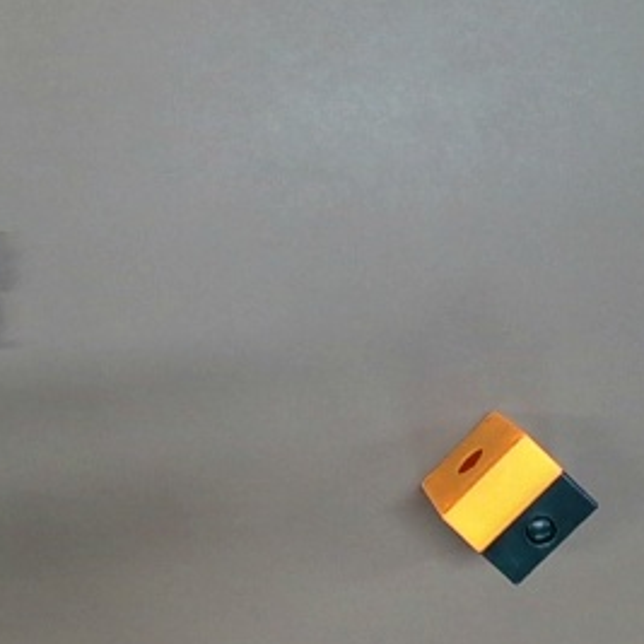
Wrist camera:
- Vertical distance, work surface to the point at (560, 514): 7.3 cm
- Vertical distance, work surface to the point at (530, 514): 7.3 cm
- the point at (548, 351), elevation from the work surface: 0.0 cm
